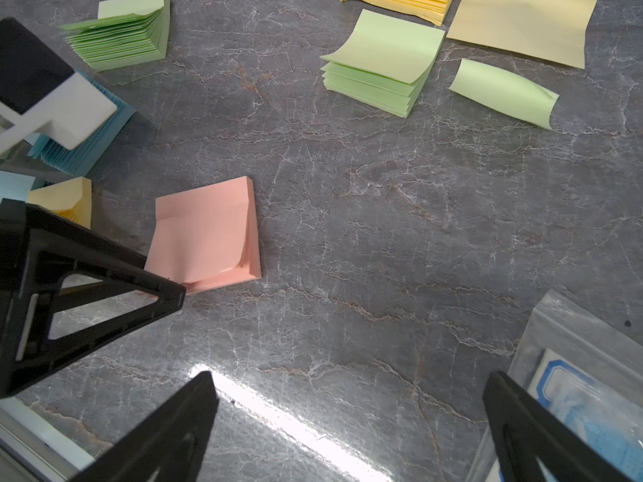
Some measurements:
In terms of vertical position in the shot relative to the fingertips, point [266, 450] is further down.
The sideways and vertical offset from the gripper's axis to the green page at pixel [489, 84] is 10.9 centimetres right and 8.7 centimetres up.
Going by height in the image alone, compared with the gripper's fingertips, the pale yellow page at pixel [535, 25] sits higher.
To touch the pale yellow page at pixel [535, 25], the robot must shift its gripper 15.4 centimetres right, 12.9 centimetres up and 21.6 centimetres forward.
